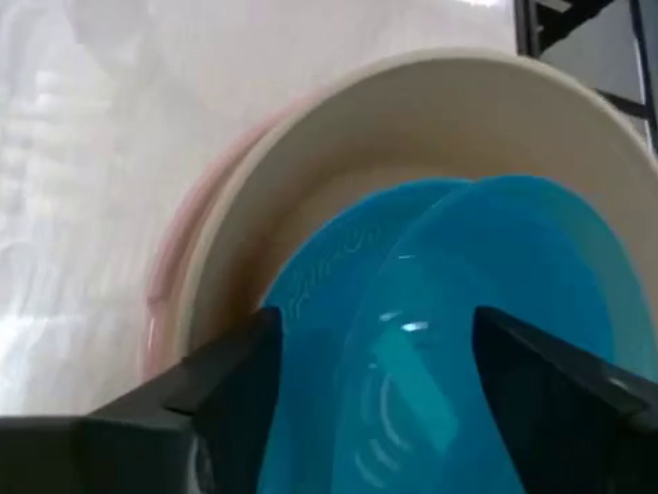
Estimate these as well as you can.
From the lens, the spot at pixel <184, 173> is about 20 centimetres away.
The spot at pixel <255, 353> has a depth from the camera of 8 centimetres.
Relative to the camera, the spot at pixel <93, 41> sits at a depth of 20 centimetres.
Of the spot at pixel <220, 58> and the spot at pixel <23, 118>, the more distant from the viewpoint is the spot at pixel <220, 58>.
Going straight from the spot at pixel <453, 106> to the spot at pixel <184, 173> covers 12 centimetres.
